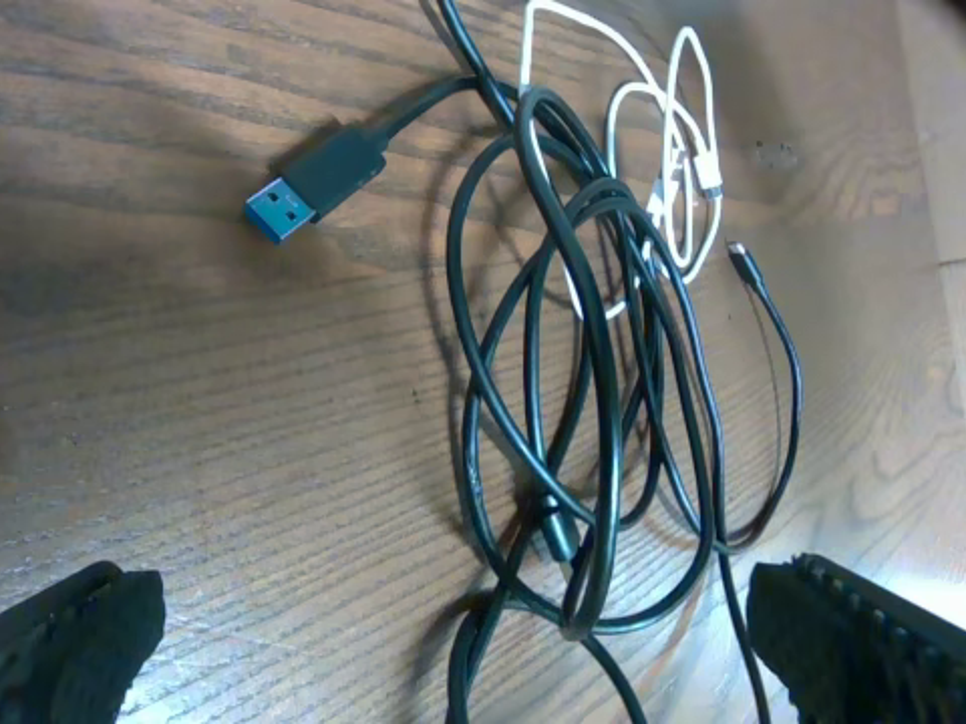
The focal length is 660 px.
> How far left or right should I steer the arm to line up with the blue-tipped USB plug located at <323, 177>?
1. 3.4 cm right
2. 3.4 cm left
2
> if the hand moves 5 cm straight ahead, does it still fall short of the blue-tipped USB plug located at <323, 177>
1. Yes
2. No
1
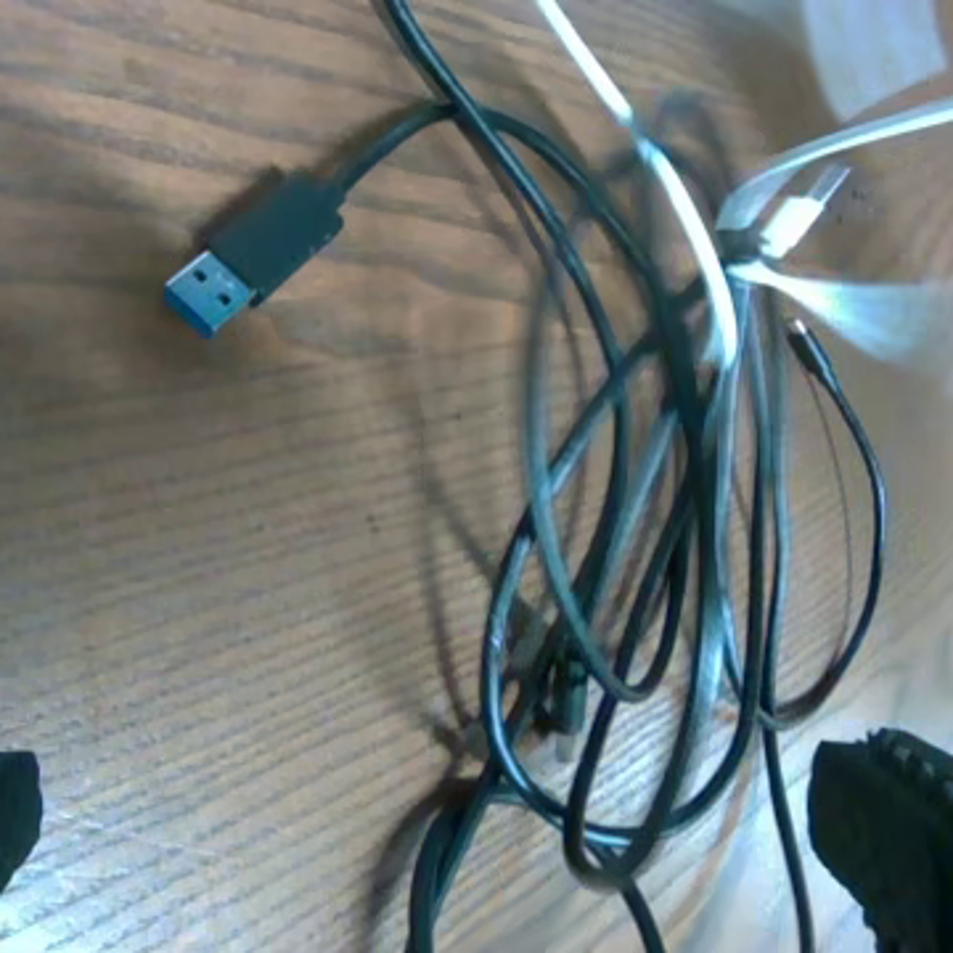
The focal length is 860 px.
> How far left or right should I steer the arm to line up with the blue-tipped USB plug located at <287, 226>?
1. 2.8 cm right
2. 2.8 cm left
2
